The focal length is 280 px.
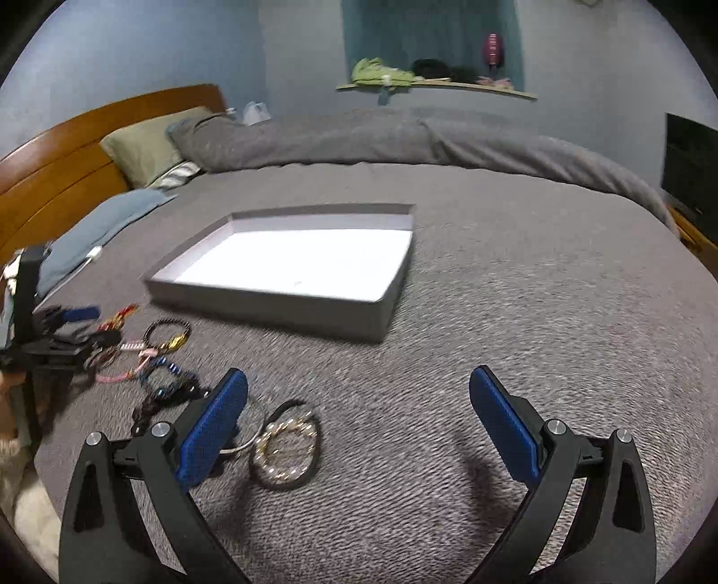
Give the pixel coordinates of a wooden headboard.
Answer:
(67, 166)

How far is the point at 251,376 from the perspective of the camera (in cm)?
17.7

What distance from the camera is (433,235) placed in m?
0.32

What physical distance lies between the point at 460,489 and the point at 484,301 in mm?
152

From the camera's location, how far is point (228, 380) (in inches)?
3.85

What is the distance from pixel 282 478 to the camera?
0.377 feet

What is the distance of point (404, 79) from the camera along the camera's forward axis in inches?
64.50

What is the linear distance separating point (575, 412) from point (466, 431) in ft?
0.24

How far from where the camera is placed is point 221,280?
294 millimetres

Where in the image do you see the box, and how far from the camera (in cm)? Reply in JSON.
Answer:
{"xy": [269, 305], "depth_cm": 19.9}

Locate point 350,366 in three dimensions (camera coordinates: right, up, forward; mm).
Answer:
(-4, -47, 177)

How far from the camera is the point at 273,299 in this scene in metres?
0.19

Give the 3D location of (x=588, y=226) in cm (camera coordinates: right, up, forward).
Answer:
(37.0, 10.8, 31.3)

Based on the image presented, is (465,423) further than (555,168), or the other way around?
(555,168)

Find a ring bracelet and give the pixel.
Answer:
(287, 449)

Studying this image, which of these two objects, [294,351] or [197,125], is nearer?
[294,351]

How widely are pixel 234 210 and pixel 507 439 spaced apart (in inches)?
22.38

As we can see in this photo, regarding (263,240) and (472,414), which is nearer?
(472,414)

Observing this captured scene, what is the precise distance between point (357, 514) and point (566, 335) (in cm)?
18.7

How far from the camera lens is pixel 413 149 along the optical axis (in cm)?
64.3
